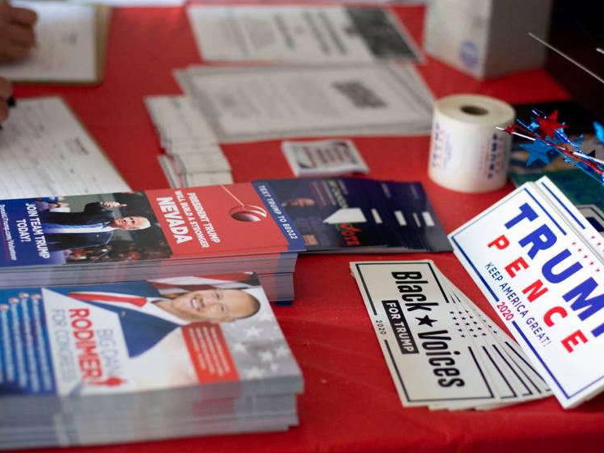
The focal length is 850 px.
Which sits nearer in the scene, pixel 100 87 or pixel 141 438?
pixel 141 438

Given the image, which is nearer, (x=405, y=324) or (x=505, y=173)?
(x=405, y=324)

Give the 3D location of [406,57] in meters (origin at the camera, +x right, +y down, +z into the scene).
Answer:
(0.18, -0.29, 1.46)

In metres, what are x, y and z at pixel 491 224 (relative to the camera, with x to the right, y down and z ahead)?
(0.20, 0.00, 0.88)

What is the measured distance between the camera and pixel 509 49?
1.37 m

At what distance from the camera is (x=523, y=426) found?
684 mm

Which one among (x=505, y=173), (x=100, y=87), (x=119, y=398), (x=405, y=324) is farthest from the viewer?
(x=100, y=87)

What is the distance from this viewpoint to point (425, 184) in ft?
3.52

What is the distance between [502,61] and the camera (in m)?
1.38

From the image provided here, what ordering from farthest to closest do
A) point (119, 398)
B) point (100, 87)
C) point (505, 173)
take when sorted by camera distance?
point (100, 87)
point (505, 173)
point (119, 398)

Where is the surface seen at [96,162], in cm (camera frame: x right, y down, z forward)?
(-26, -8, 106)

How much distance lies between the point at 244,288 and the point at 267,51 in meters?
0.80

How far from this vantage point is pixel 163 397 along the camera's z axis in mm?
622

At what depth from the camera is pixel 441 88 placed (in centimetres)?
136

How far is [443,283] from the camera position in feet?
2.81

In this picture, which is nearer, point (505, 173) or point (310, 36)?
point (505, 173)

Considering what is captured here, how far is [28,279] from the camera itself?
28.9 inches

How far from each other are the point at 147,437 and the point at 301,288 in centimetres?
26

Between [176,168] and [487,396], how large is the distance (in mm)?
527

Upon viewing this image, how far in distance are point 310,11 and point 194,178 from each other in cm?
71

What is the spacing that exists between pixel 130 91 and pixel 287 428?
781 millimetres

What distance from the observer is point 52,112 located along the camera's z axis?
3.93 feet

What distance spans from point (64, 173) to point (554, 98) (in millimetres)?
757
